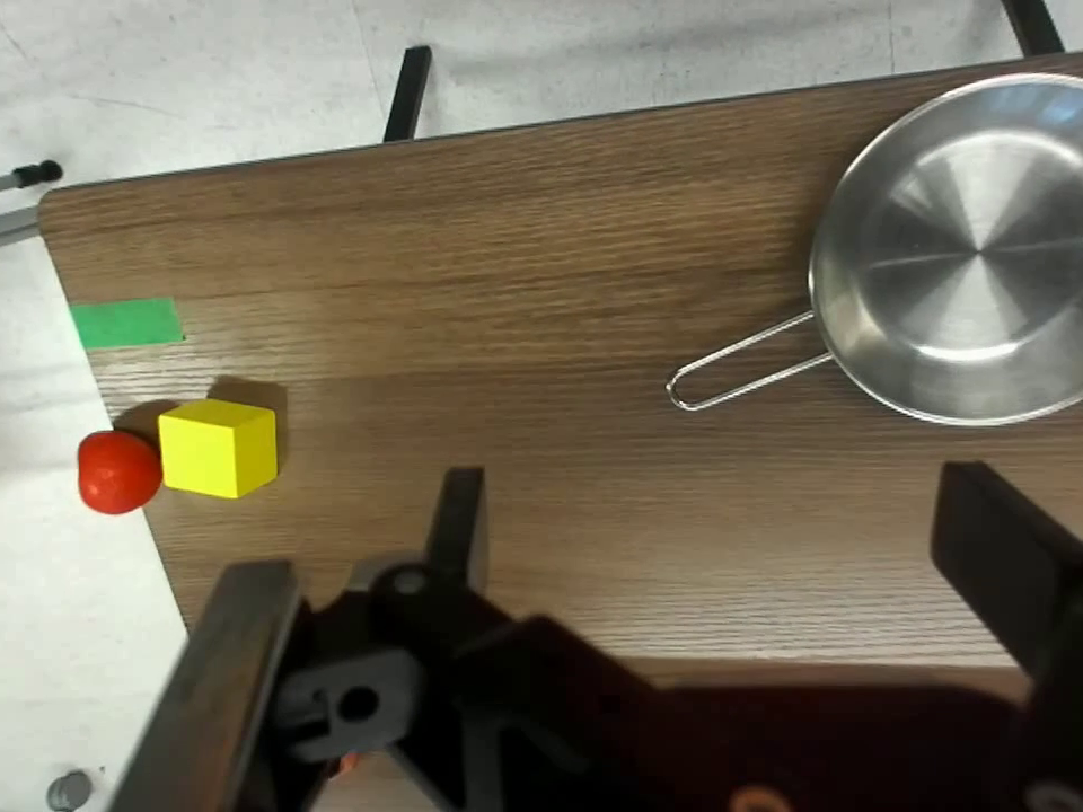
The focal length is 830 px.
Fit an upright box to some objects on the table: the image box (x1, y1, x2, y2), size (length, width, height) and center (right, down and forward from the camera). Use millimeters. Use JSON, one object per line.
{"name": "yellow cube", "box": [158, 399, 278, 498], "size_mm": [48, 41, 32], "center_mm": [-159, 18, 420]}
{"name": "red ball", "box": [78, 431, 162, 514], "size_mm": [38, 33, 37], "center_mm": [-213, 30, 434]}

